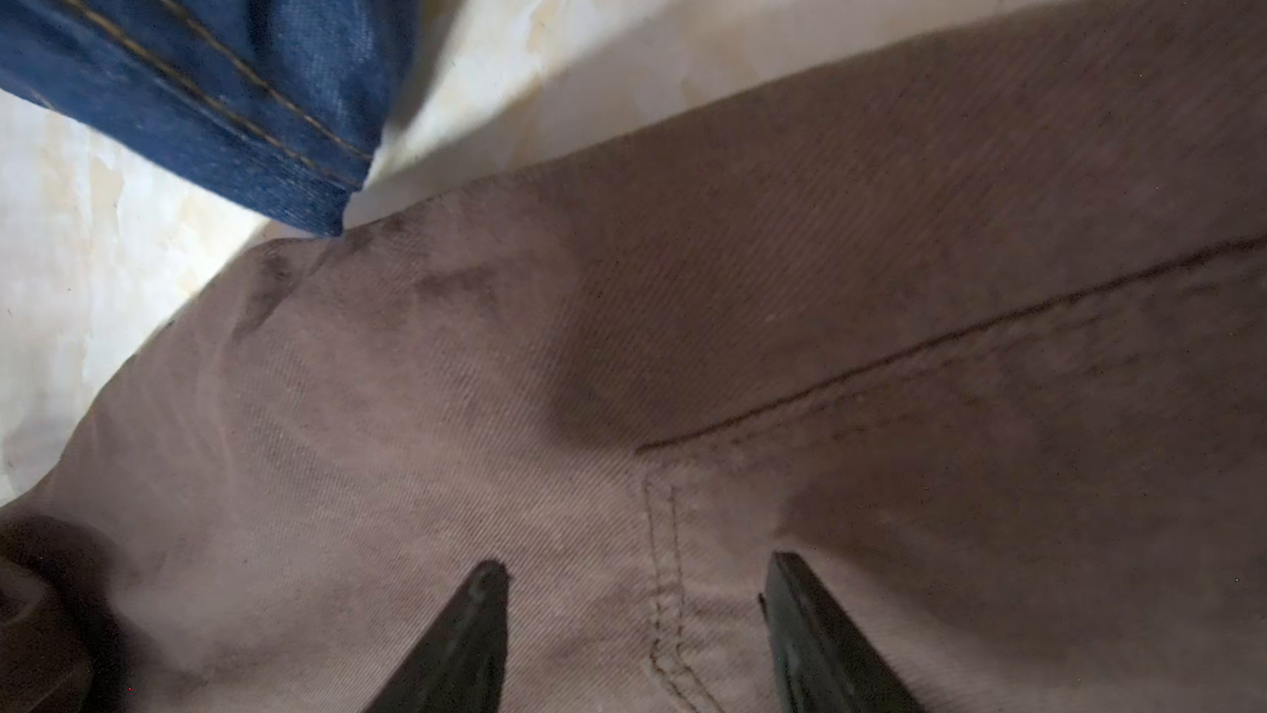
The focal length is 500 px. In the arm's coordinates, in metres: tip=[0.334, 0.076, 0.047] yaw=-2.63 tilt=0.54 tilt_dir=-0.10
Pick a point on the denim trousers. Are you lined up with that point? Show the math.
Denim trousers: at (192, 10)
Spot straight below the gripper: (672, 541)
Offset right in the picture ≈ -0.058 m
Offset up in the picture ≈ 0.095 m
Picture right, in the arm's axes = (cos(yaw), sin(yaw)) = (cos(-2.63), sin(-2.63)) = (-0.872, -0.490)
Picture up, in the arm's axes = (-sin(yaw), cos(yaw)) = (0.490, -0.872)
Move = offset right × picture right + offset up × picture up = -0.058 × (-0.872, -0.490) + 0.095 × (0.490, -0.872) = (0.097, -0.054) m
Goal = tip + move = (0.334, 0.076) + (0.097, -0.054) = (0.431, 0.022) m
Length of the move = √(0.097² + (-0.054)²) = 0.111 m
Lined up (within 0.02 m)? 0.111 ≥ 0.02, so no
